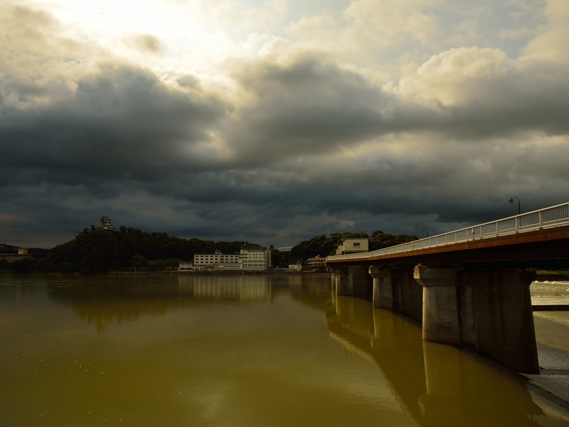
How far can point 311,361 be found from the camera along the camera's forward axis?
914 inches

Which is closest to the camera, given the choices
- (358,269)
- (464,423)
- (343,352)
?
(464,423)

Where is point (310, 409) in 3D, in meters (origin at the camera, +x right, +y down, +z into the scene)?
(1.11, 8.47, 15.53)

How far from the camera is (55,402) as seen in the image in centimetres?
1584

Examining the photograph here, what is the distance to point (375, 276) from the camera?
166 feet

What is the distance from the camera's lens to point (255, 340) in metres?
29.1

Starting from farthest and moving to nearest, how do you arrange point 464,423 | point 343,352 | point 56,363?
point 343,352
point 56,363
point 464,423

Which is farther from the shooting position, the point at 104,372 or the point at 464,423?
the point at 104,372

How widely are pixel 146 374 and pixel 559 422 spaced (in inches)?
768

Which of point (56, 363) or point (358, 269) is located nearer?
point (56, 363)

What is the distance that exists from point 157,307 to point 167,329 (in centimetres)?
1783

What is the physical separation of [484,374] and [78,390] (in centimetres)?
2188

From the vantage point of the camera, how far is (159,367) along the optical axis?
69.9 ft

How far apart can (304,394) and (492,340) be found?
45.9ft

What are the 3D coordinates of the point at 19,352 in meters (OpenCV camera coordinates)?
(-18.46, 9.70, 24.46)

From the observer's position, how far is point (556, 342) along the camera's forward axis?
29.6 m

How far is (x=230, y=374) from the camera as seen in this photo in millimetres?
20219

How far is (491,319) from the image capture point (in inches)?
943

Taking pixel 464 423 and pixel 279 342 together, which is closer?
pixel 464 423

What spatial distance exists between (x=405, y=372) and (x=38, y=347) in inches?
1014

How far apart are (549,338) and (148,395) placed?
104 ft

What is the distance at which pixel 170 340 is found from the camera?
28.5 m

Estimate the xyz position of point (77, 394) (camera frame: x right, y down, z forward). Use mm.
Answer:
(-9873, 8620, 16840)
